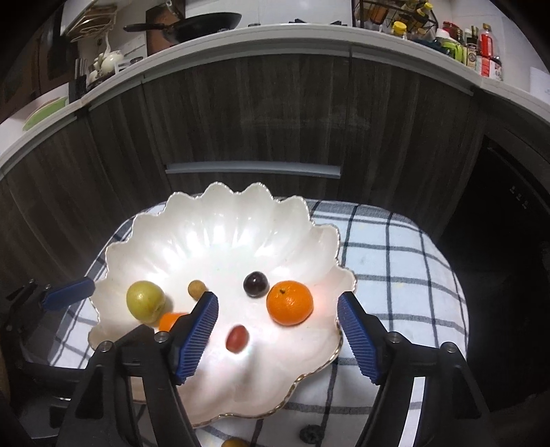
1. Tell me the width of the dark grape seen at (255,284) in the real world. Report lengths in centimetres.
Around 3 centimetres across.
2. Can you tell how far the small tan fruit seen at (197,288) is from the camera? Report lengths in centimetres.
Depth: 22 centimetres.
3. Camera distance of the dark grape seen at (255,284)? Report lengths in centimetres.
Somewhere near 22 centimetres.
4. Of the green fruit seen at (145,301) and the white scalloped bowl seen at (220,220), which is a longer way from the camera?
The white scalloped bowl.
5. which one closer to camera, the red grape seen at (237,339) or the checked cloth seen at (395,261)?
Pretty sure it's the red grape.
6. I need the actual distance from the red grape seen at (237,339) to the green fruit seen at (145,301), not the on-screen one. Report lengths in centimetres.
Around 10 centimetres, point to point.
